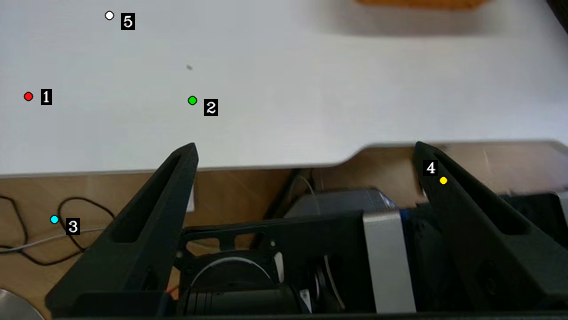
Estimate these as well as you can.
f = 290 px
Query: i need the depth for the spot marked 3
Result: Around 0.909 m.
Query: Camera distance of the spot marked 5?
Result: Around 0.332 m.
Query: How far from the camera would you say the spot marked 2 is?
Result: Around 0.333 m.
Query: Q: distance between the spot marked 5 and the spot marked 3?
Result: Around 0.865 m.
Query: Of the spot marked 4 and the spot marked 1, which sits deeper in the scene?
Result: The spot marked 1.
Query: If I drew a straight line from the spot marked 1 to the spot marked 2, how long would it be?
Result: Around 0.164 m.
